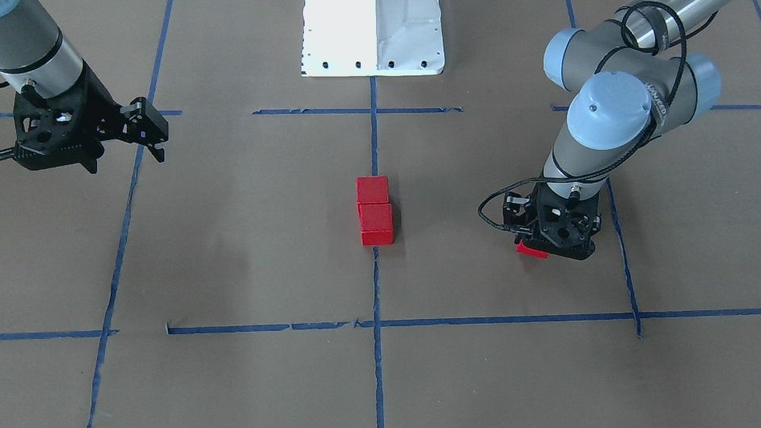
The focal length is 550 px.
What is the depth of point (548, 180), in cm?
68.8
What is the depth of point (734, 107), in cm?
103.6
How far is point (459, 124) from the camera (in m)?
1.00
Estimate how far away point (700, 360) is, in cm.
83.9
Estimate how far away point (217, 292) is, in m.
0.85
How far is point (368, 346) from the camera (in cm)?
81.9
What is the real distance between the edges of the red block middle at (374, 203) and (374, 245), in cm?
6.5
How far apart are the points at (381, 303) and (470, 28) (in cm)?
59.5
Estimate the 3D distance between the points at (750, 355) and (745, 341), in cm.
2.2
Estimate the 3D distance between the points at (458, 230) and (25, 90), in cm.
59.1
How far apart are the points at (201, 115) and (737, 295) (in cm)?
94.8
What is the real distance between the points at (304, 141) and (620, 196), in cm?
55.5
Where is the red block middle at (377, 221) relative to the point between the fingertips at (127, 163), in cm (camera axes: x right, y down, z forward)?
33.3, 7.4, 9.4
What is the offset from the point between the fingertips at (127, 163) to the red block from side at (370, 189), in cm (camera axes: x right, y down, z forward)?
32.0, 2.2, 11.8
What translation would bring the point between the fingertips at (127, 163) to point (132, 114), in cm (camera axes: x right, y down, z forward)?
4.9, -4.5, -8.3
